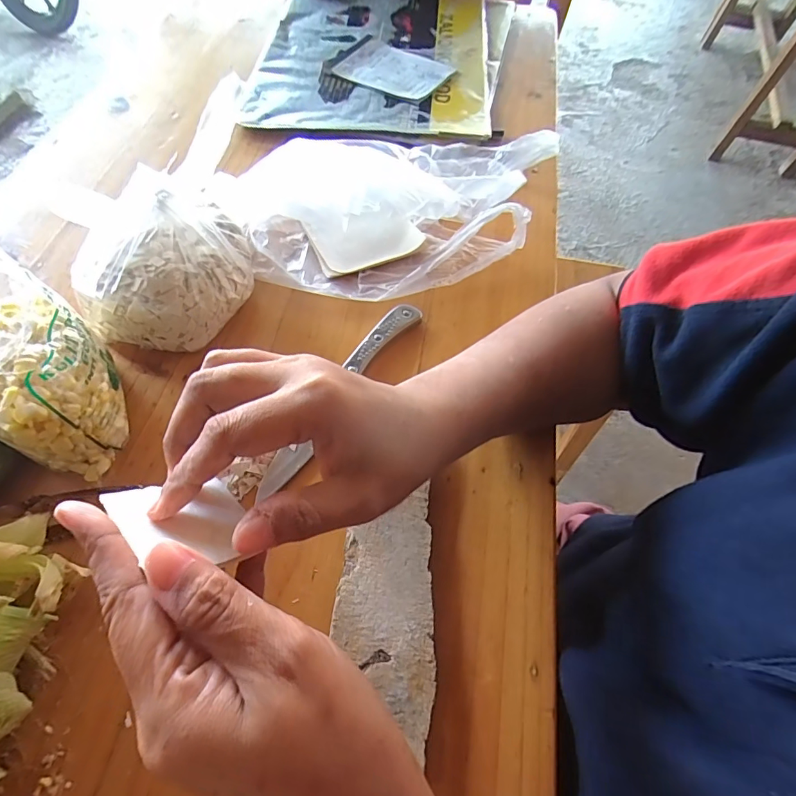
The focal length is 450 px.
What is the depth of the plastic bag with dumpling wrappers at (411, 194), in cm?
41.9
